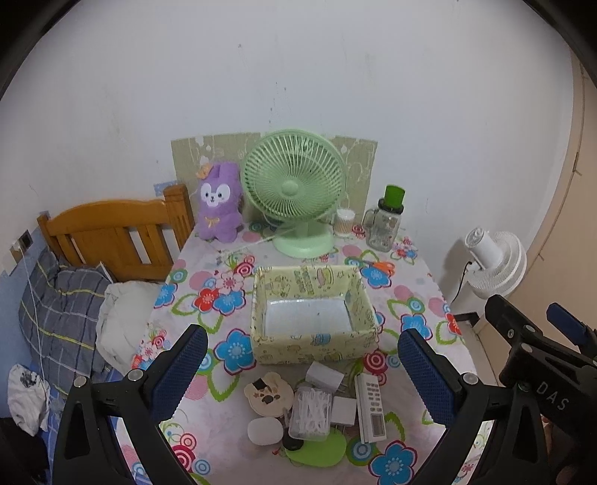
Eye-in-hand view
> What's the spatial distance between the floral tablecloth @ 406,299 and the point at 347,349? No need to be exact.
Roughly 24 cm in a straight line.
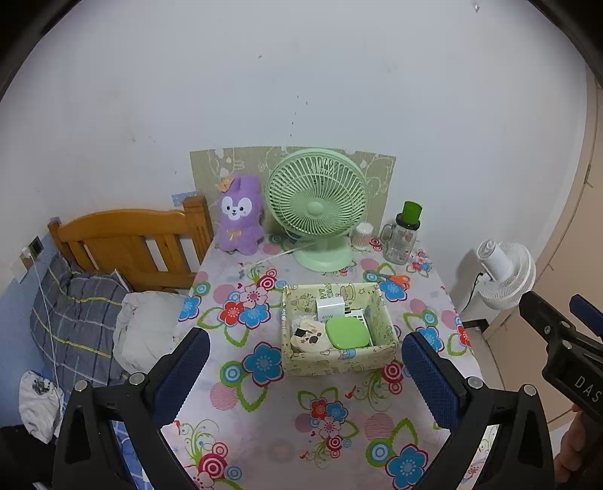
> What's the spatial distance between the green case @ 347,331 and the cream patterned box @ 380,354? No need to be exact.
Roughly 8 cm in a straight line.
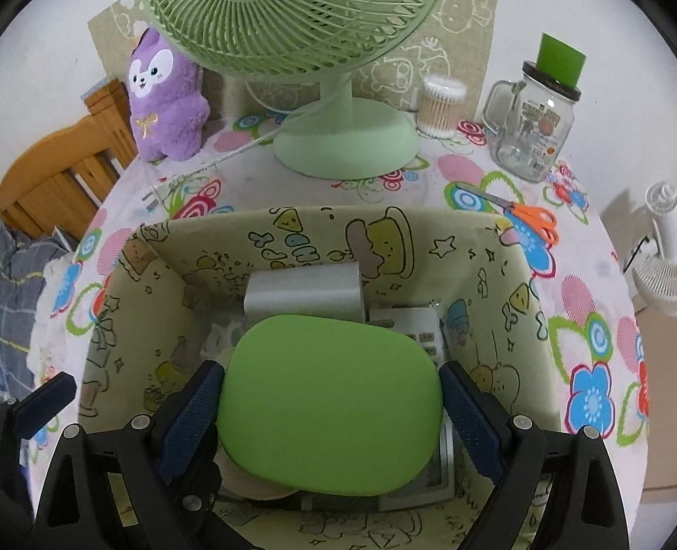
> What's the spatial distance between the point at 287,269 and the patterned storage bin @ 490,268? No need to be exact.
Roughly 10 cm in a straight line.
